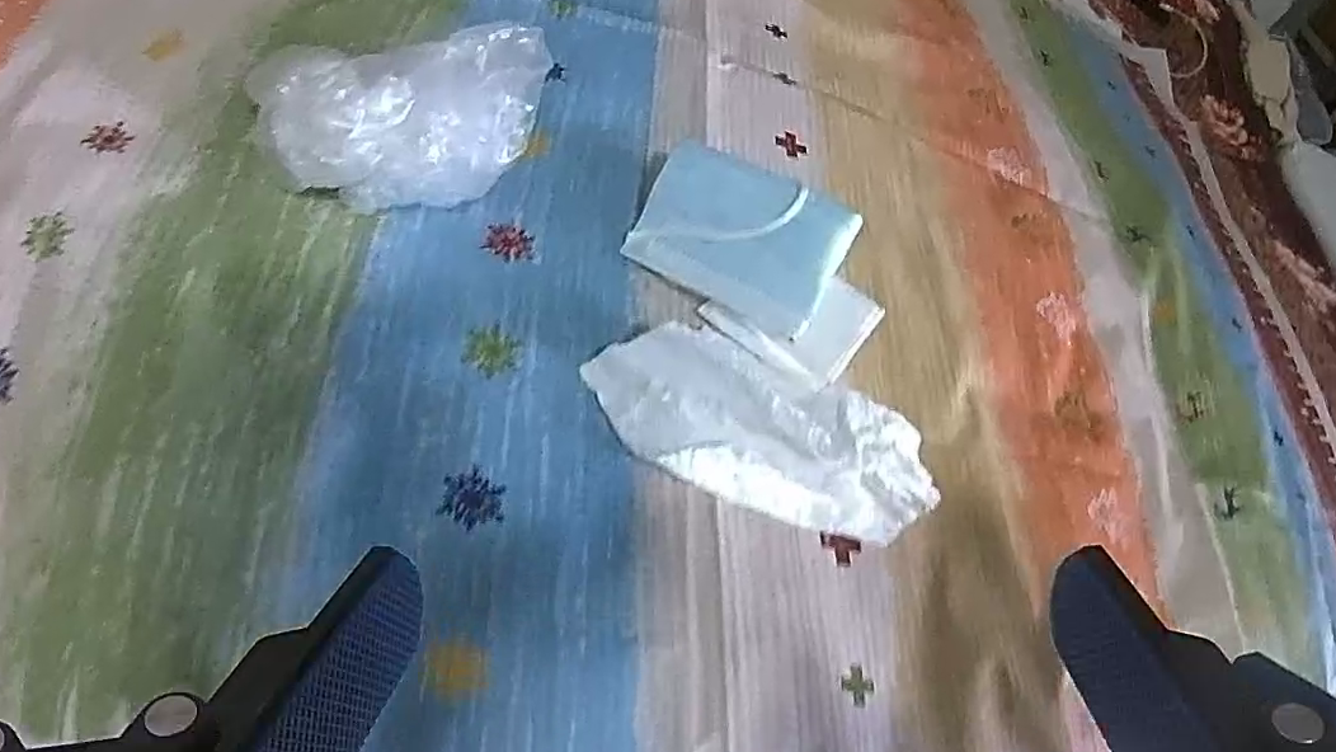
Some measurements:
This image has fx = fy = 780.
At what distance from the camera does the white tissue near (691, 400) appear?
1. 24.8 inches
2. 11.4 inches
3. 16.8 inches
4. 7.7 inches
2
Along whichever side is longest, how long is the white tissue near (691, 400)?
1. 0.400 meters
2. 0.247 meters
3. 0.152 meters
3
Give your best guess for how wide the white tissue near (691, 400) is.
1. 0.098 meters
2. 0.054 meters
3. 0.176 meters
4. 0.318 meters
2
